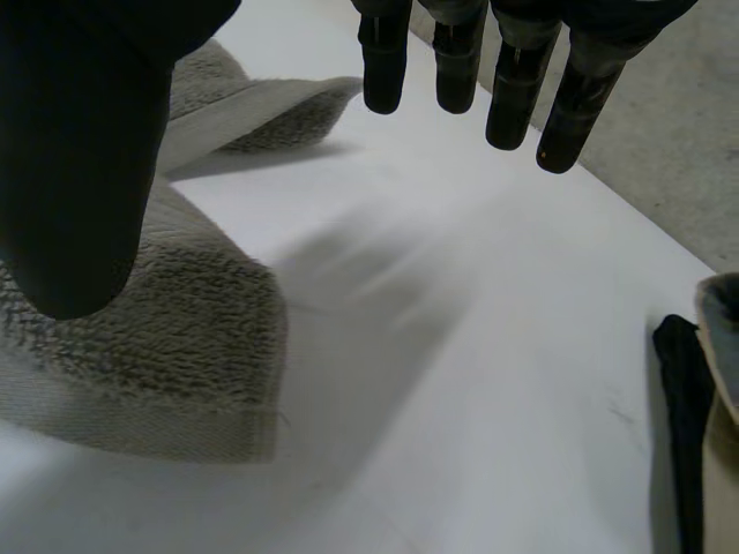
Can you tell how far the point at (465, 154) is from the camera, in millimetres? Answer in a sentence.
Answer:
The camera is separated from the point at (465, 154) by 416 millimetres.
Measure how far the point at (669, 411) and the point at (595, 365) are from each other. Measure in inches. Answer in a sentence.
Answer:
The distance from the point at (669, 411) to the point at (595, 365) is 2.2 inches.
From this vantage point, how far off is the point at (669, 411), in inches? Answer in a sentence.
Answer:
In this image, the depth of the point at (669, 411) is roughly 11.3 inches.
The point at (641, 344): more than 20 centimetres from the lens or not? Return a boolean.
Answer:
True
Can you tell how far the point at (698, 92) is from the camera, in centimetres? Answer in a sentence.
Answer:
Relative to the camera, the point at (698, 92) sits at a depth of 49.0 centimetres.
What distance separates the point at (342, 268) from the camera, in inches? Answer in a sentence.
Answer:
The range from the camera to the point at (342, 268) is 9.5 inches.
